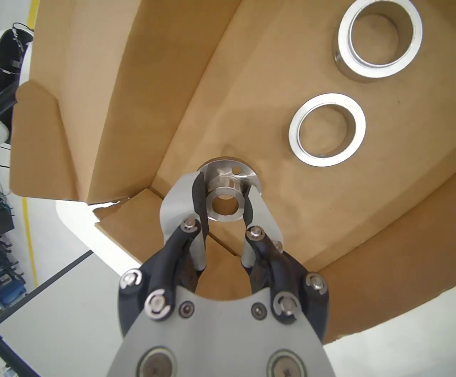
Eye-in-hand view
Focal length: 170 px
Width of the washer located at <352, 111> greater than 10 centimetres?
Nope.
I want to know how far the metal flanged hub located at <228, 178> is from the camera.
12.0 centimetres.
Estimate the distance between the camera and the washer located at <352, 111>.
10.7 centimetres.
